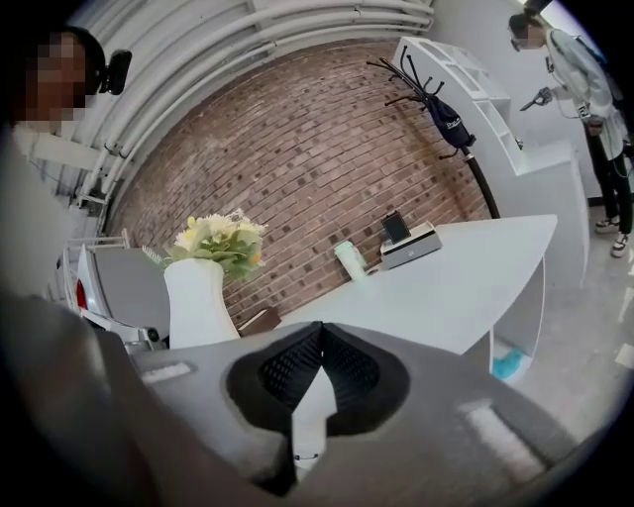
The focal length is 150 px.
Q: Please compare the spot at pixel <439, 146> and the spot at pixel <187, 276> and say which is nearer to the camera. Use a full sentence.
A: The spot at pixel <439, 146> and the spot at pixel <187, 276> differ in depth, and the closer of them is the spot at pixel <187, 276>.
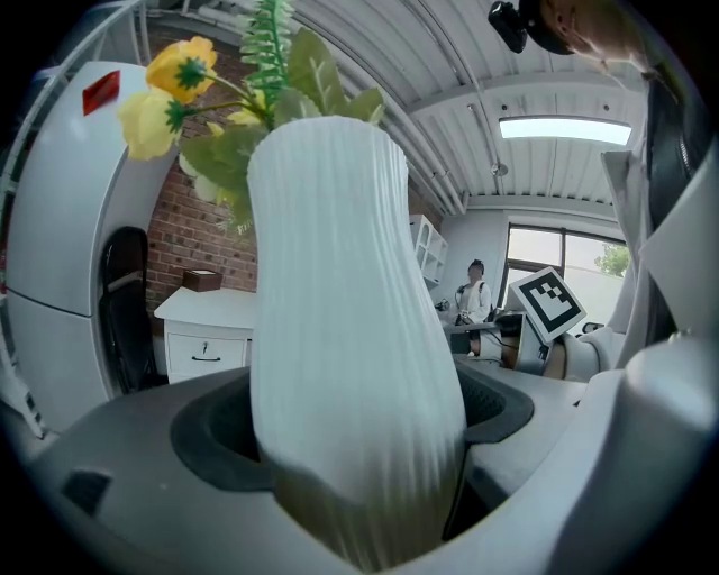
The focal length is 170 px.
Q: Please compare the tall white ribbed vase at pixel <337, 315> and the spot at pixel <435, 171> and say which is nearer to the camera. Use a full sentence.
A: The tall white ribbed vase at pixel <337, 315> and the spot at pixel <435, 171> differ in depth, and the closer of them is the tall white ribbed vase at pixel <337, 315>.
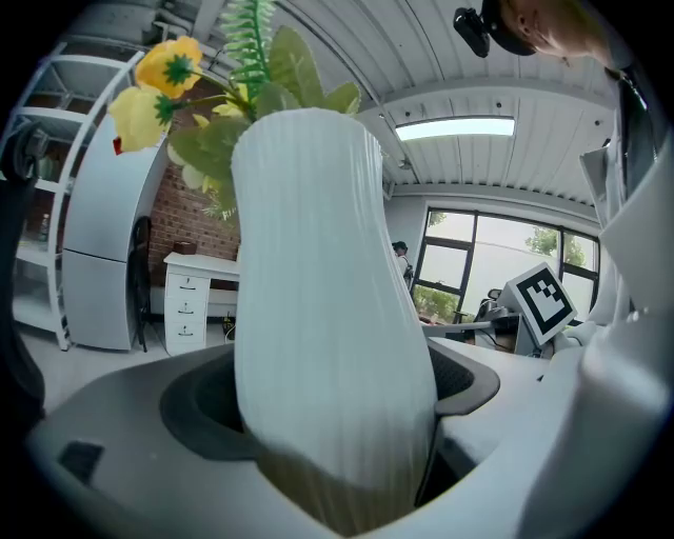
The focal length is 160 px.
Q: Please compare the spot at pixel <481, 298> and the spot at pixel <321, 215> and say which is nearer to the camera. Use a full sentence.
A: The spot at pixel <481, 298> and the spot at pixel <321, 215> differ in depth, and the closer of them is the spot at pixel <321, 215>.
